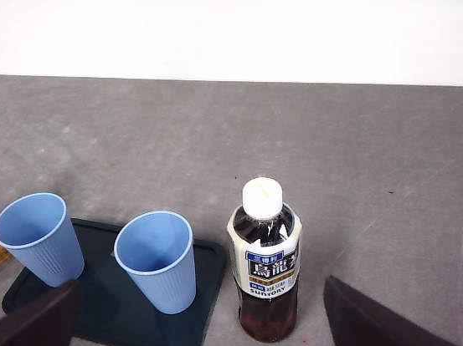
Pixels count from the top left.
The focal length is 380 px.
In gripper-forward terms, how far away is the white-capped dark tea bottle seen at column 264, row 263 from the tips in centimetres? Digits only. 16.1
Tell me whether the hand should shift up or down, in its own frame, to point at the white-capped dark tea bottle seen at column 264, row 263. down
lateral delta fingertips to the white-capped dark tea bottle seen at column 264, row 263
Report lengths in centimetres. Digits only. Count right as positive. +5.0
